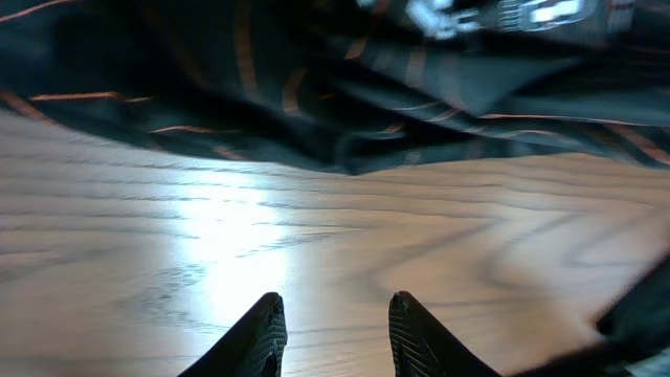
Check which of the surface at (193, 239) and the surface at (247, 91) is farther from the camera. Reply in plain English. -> Of the surface at (193, 239) and the surface at (247, 91), the camera is farther from the surface at (193, 239).
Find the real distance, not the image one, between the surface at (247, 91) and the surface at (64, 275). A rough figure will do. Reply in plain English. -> From the surface at (247, 91) to the surface at (64, 275) it is 11 cm.
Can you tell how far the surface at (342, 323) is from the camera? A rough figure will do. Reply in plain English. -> The photo places the surface at (342, 323) at a depth of 22 cm.
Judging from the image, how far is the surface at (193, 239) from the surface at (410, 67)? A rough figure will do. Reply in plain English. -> The 3D distance between the surface at (193, 239) and the surface at (410, 67) comes to 12 cm.
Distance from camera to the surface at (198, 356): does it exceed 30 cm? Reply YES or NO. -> NO
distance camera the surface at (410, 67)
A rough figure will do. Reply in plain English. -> Looking through the camera, the surface at (410, 67) is about 14 cm away.
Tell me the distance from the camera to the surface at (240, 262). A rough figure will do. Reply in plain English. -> The range from the camera to the surface at (240, 262) is 17 cm.
